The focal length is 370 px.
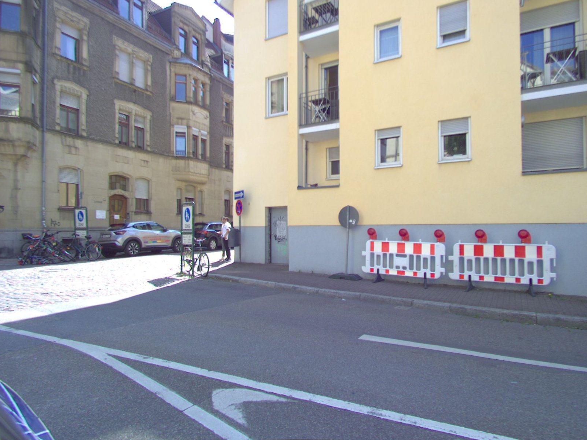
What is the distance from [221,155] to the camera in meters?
26.9

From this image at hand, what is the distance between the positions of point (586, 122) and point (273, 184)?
887 centimetres

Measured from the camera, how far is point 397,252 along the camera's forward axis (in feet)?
29.4

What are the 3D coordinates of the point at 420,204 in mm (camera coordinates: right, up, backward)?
(3162, 388, -8991)

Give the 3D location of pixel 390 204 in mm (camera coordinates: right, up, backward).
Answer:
(2517, 388, -9410)

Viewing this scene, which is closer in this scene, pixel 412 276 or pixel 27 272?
pixel 412 276

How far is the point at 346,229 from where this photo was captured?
10.1 metres

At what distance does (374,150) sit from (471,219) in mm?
2931

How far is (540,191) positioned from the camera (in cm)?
773

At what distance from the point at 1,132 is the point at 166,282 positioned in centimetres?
1079

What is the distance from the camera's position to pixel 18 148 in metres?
15.1

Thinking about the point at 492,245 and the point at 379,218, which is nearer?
the point at 492,245

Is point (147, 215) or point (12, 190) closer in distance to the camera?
point (12, 190)

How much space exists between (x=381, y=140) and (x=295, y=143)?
2.59 meters

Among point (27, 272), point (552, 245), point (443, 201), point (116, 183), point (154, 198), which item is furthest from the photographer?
point (154, 198)

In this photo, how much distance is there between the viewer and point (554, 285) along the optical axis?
752cm

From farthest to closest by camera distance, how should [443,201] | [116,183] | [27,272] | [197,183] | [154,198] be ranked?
[197,183], [154,198], [116,183], [27,272], [443,201]

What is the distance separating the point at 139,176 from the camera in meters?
20.7

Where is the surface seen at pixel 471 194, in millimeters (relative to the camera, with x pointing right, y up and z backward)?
(4154, 587, -8423)

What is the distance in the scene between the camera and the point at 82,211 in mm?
15120

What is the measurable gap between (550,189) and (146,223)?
15.7 meters

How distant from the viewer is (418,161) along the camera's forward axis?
903cm

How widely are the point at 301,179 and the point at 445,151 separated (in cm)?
412
